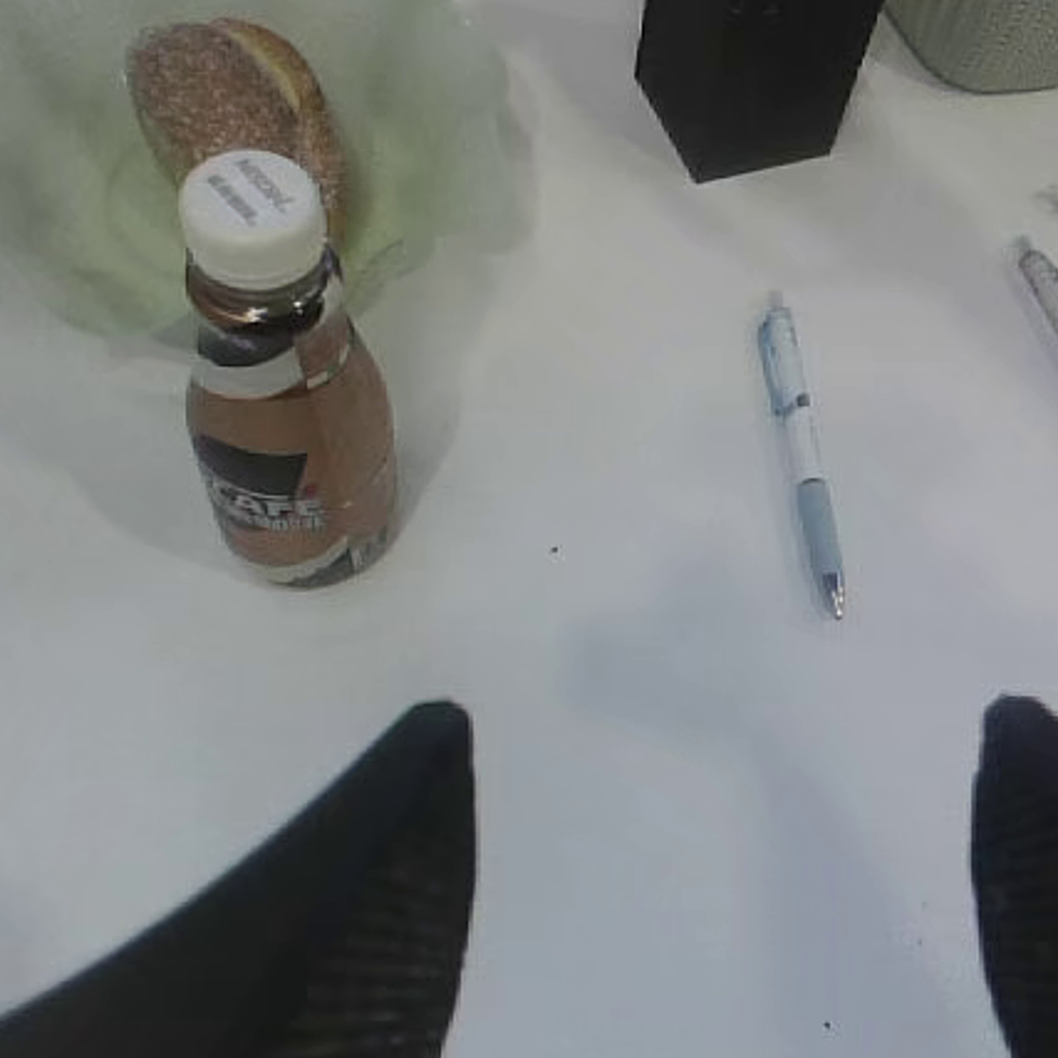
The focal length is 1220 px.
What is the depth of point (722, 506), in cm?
46.1
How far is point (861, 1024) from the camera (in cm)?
37.5
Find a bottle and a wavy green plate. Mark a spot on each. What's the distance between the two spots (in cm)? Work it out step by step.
Bottle: pixel (288, 405), depth ≈ 33.2 cm
Wavy green plate: pixel (35, 169), depth ≈ 46.8 cm
Offset across the image ≈ 17.1 cm
Depth offset = 46.8 - 33.2 = 13.6 cm
Total distance = √(offset across the image² + depth offset²) = √(17.1² + 13.6²) = 21.8 cm
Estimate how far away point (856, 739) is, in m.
0.422
